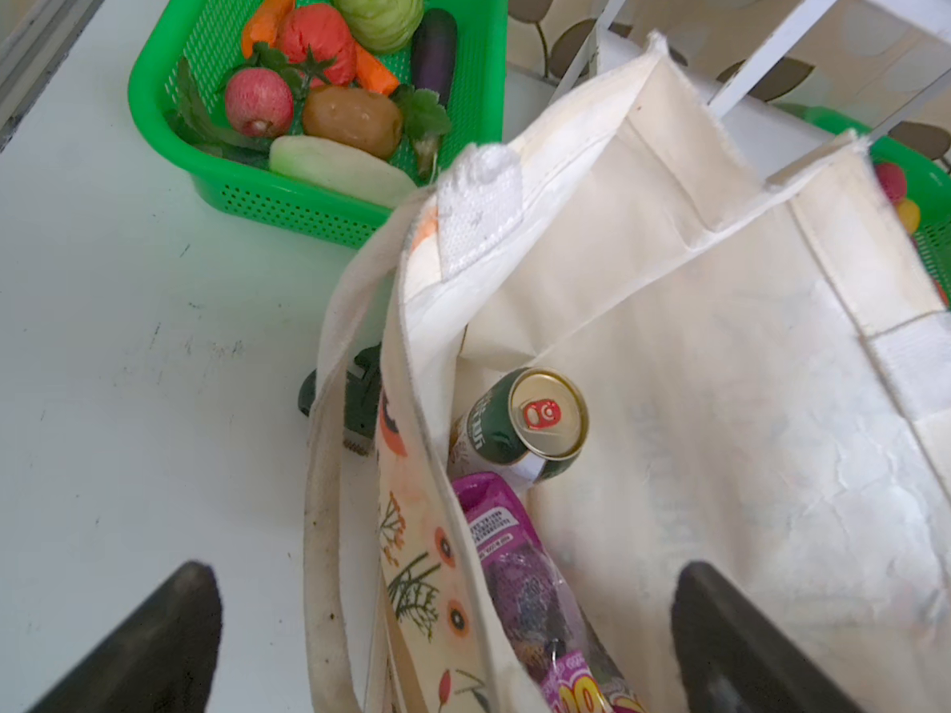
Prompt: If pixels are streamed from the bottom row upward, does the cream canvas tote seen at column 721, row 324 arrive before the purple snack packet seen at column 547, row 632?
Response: no

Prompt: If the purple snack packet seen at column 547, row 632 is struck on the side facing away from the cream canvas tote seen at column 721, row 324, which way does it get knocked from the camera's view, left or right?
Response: right

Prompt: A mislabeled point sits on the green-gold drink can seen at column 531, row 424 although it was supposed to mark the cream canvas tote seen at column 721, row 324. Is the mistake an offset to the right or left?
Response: left

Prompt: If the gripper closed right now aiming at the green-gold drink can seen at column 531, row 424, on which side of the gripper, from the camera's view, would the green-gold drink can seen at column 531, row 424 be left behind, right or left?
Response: right

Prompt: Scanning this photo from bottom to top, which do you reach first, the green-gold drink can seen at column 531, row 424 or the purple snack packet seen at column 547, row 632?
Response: the purple snack packet

